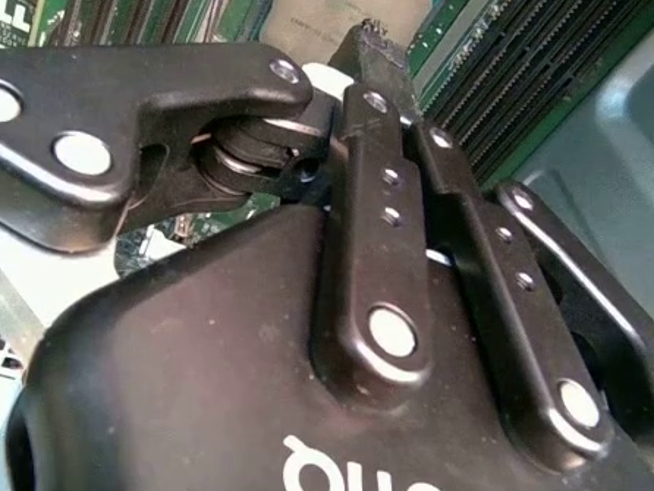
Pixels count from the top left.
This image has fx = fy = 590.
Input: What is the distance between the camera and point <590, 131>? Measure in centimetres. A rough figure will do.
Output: 20
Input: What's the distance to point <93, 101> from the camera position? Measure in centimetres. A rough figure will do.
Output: 7
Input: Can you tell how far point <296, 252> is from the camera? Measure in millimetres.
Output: 77
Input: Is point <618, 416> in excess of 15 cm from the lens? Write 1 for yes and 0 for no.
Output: 0
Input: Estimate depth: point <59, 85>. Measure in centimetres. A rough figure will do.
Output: 7
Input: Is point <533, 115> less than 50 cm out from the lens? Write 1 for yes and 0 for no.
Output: 1
